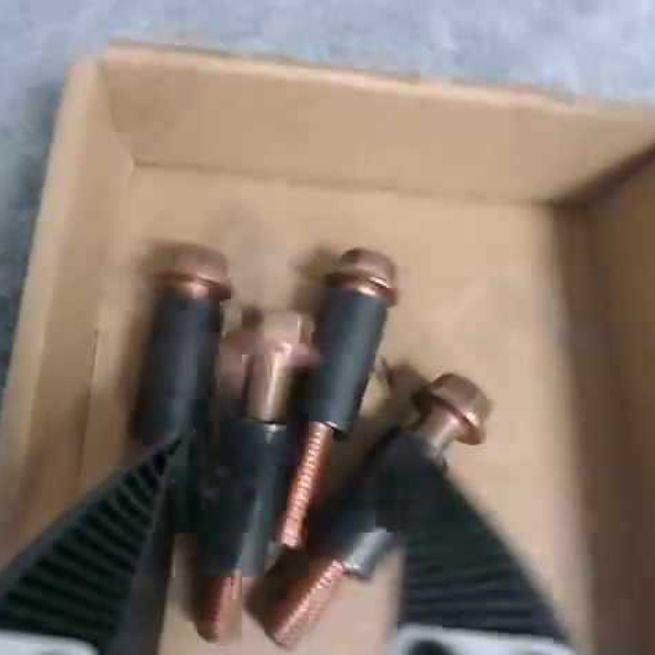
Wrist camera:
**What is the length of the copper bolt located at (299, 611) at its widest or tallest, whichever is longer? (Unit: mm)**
22 mm.

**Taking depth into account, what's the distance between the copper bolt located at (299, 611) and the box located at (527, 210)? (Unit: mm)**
128 mm.

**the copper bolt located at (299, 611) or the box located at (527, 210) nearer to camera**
The copper bolt.

